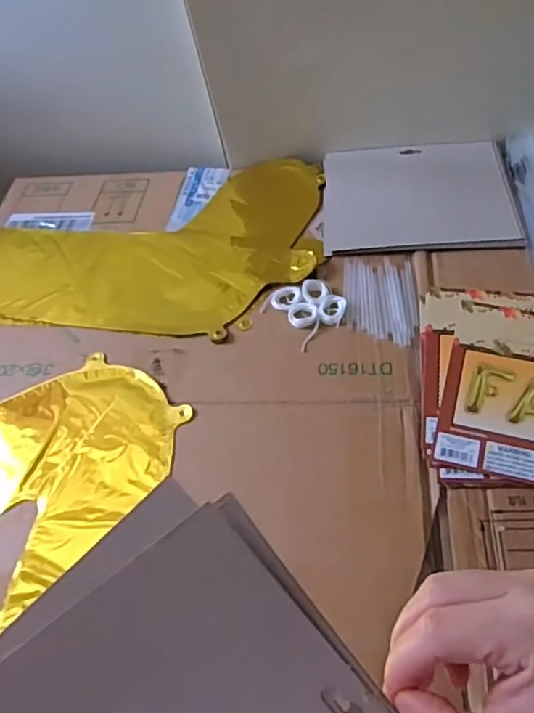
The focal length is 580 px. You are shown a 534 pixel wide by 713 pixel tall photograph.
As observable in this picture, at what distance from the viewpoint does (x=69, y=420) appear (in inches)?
20.39

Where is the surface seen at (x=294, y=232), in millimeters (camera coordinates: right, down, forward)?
(33, -134, 615)

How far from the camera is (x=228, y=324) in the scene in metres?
0.551

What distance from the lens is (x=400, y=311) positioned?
52.7 centimetres

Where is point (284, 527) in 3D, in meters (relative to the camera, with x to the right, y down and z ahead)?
(0.017, 0.127, 0.443)

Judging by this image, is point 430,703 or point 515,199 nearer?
point 430,703

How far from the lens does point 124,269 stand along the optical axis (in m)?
0.623

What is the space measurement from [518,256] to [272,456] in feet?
1.032

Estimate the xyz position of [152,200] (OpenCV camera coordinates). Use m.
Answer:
(-0.128, -0.184, 0.691)

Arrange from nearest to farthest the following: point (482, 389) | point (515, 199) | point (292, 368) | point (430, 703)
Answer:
1. point (430, 703)
2. point (482, 389)
3. point (292, 368)
4. point (515, 199)

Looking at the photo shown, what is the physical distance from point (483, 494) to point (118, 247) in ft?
1.464

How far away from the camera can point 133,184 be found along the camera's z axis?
717 mm

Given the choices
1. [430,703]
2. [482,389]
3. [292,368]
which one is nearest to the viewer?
[430,703]

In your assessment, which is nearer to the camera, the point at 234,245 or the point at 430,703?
the point at 430,703

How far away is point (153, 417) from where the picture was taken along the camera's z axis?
505 millimetres

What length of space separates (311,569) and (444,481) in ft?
0.383

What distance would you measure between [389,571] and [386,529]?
1.12 inches

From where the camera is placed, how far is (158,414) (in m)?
0.504

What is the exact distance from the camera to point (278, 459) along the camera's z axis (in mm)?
469

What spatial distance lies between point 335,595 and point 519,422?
0.190 metres

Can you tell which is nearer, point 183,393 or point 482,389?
point 482,389

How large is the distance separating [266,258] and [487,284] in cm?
22.3

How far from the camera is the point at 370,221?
0.614 metres
